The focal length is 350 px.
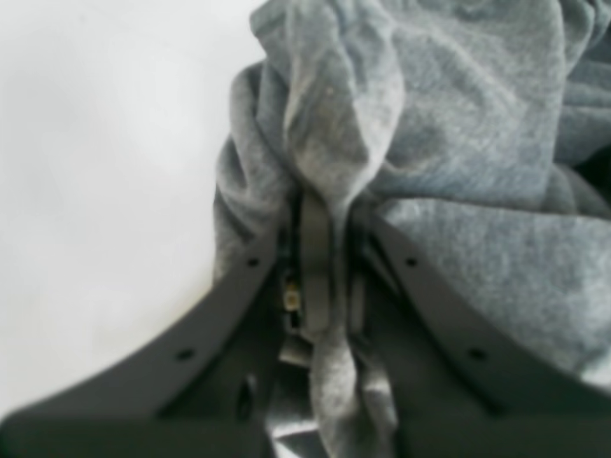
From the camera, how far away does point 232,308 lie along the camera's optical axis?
0.227 feet

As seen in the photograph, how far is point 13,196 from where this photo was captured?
16.5cm

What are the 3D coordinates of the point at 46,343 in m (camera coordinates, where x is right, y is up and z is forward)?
(-0.106, -0.047, 0.151)

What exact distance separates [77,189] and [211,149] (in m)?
0.06

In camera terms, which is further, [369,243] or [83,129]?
[83,129]

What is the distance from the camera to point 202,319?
67mm

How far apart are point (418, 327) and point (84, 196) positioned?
0.529 feet

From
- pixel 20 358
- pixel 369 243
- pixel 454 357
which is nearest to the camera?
pixel 454 357

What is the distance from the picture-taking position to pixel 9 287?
6.15 inches

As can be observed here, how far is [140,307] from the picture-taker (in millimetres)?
154

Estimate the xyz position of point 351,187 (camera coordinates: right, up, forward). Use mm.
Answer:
(13, 11, 96)

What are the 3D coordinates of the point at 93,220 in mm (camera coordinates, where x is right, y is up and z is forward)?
(-94, 4, 163)

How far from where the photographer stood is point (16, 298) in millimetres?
155

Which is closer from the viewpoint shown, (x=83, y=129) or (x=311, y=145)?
(x=311, y=145)

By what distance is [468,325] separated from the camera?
0.199 feet

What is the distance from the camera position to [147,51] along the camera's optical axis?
18.4cm

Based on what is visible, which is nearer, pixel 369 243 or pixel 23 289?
pixel 369 243

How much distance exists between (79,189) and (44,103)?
0.160ft

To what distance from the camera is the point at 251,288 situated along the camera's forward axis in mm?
75

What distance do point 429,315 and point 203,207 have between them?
12.7 cm

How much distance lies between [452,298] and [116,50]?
200mm

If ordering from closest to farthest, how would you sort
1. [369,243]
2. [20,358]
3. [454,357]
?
[454,357] < [369,243] < [20,358]

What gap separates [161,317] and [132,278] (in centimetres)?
2.1
